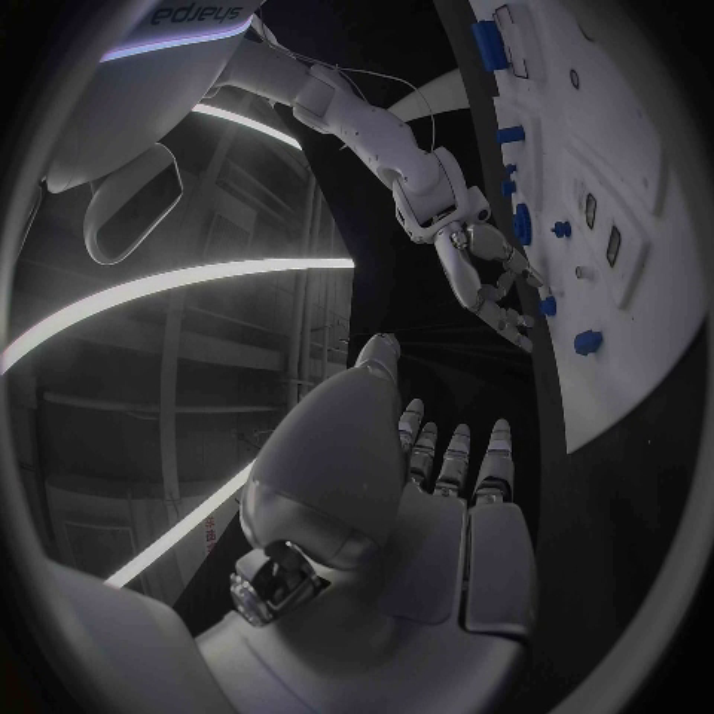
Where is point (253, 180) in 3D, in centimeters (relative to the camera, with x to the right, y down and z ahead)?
(-139.2, -185.9, 207.8)

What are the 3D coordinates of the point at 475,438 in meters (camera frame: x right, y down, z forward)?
(0.474, 0.264, 0.740)

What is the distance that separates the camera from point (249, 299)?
2146 mm

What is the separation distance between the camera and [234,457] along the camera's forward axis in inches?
83.33

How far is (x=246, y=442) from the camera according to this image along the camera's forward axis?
7.328 feet

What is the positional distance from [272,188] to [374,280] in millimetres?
2099

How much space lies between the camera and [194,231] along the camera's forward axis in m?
1.55

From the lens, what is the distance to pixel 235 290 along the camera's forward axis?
202.0cm

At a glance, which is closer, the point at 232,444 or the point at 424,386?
the point at 424,386

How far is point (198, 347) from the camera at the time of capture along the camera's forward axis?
1.55 meters

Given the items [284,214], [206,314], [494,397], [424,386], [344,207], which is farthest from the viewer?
[284,214]

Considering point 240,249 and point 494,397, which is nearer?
point 494,397

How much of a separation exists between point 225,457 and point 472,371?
260.6 cm

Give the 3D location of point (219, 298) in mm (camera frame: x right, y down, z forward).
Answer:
(-1529, -522, 1880)

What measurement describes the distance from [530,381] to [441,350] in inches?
18.21

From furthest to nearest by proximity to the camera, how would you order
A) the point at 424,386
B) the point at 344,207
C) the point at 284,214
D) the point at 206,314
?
the point at 284,214
the point at 206,314
the point at 344,207
the point at 424,386

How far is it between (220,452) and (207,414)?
0.41 meters

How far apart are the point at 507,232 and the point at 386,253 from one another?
3.982 feet

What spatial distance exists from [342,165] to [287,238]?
1726mm

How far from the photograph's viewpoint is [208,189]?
5.296 feet

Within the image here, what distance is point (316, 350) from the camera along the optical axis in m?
2.42

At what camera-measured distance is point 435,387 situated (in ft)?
3.14

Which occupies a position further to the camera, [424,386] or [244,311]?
[244,311]
